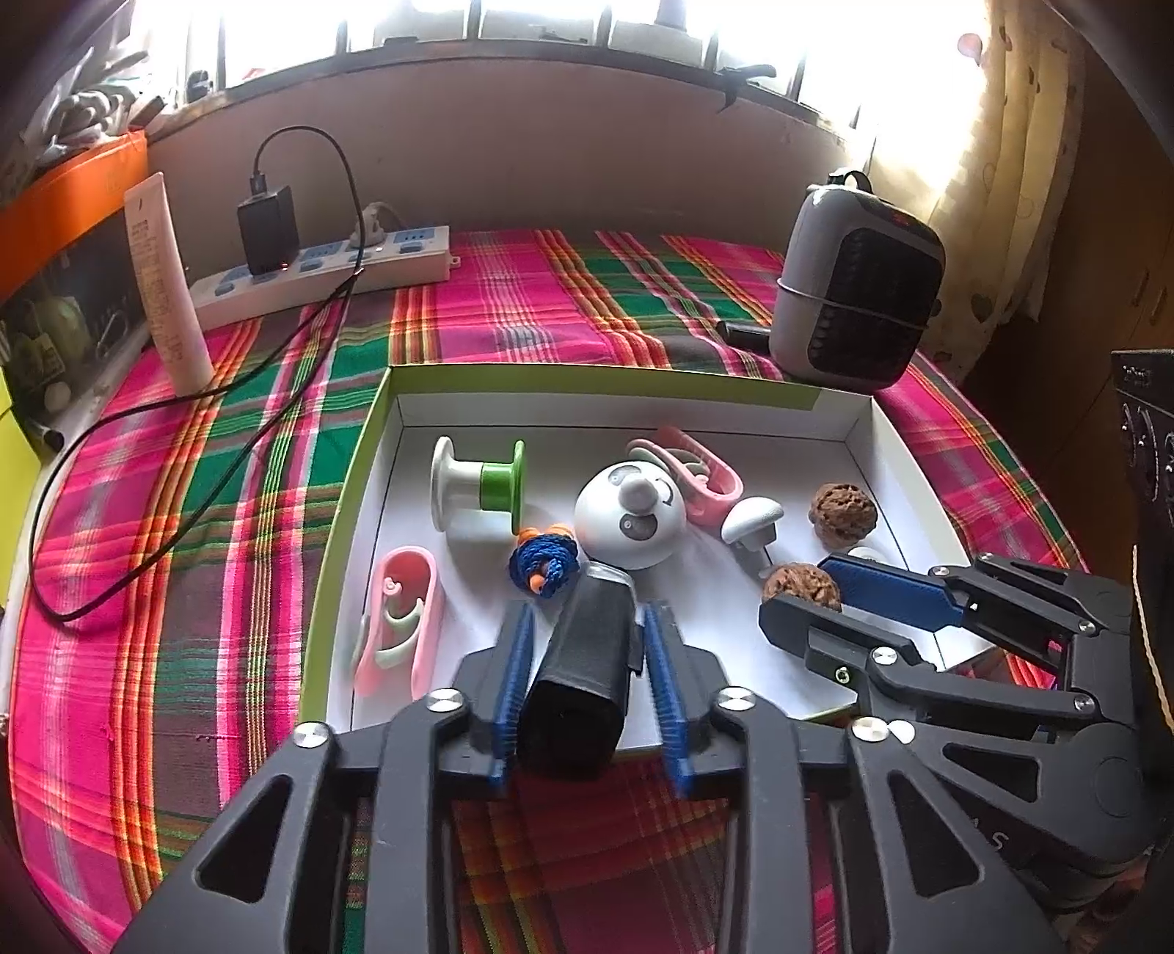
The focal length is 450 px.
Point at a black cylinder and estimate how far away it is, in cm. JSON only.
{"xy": [580, 676], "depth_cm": 8.8}
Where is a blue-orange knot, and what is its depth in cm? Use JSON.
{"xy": [544, 566], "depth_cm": 14.6}
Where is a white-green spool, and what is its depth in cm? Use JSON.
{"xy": [478, 492], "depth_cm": 15.1}
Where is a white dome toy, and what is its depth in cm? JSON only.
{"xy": [632, 514], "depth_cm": 15.6}
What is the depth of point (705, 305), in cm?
32.2
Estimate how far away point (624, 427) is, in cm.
20.9
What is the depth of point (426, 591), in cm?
13.3
